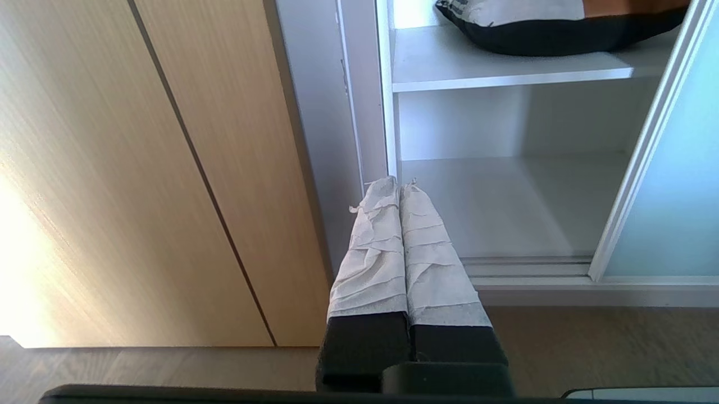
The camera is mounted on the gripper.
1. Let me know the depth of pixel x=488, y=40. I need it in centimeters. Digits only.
67.5
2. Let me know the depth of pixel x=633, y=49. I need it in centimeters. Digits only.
69.1
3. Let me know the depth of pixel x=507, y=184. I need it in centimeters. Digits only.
108.1
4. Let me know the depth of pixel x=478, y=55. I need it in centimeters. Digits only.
75.3
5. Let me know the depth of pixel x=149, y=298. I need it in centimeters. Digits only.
66.2
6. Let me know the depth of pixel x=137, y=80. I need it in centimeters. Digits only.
44.6
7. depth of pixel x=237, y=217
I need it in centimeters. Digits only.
55.5
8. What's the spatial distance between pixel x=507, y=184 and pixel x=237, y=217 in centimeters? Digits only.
81.9
